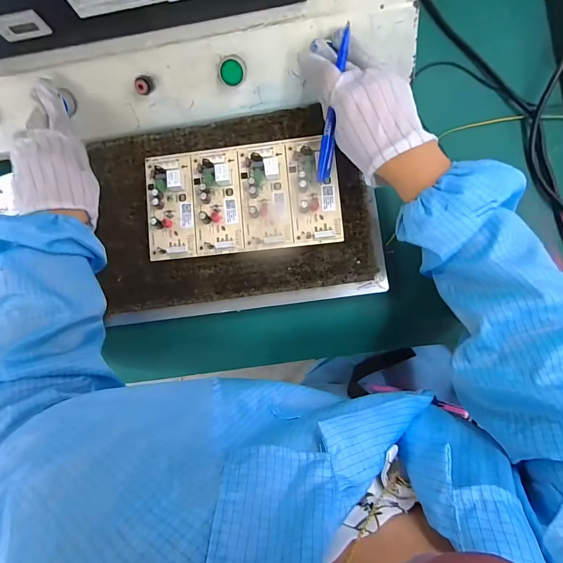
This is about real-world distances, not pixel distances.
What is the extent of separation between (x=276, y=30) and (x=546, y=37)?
328mm

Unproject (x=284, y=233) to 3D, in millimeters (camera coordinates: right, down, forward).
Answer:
(3, -54, 371)

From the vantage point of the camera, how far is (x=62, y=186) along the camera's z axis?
0.343 m

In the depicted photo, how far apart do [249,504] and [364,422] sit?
0.317 feet

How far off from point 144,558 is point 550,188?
0.491 m

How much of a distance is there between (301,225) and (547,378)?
252 mm

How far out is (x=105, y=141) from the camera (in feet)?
1.323

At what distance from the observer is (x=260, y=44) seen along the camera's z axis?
0.352 metres

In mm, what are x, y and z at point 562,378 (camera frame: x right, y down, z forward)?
(199, 68, 235)

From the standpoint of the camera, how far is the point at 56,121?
356 millimetres

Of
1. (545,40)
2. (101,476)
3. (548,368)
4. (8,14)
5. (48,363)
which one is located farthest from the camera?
(545,40)

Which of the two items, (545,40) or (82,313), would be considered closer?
(82,313)

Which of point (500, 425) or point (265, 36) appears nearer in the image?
point (500, 425)

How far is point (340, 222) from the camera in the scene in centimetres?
36.7

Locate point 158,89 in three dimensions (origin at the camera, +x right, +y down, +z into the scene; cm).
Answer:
(-13.8, -21.5, 37.2)

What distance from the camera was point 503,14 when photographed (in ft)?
1.377

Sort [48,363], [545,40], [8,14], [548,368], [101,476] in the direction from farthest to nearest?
1. [545,40]
2. [8,14]
3. [48,363]
4. [548,368]
5. [101,476]

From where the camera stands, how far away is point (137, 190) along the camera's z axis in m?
0.399

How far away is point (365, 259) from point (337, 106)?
0.159 m

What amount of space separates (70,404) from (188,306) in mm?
154

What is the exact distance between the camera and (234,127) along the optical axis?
1.290ft

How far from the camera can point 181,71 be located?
1.191ft
